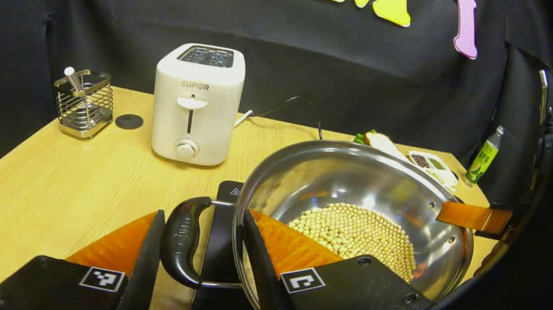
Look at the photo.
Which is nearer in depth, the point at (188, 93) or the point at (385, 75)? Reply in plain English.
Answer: That would be the point at (188, 93).
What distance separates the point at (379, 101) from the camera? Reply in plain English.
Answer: Somewhere near 67.0 centimeters.
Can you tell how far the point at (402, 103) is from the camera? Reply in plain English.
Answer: Depth: 67.5 centimeters.
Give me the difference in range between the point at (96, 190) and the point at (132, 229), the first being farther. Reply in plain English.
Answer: It's 11.8 centimeters farther away.
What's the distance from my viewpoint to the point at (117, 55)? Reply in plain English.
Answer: I'd estimate 44.2 centimeters.
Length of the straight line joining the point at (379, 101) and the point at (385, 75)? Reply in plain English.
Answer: 8.7 centimeters
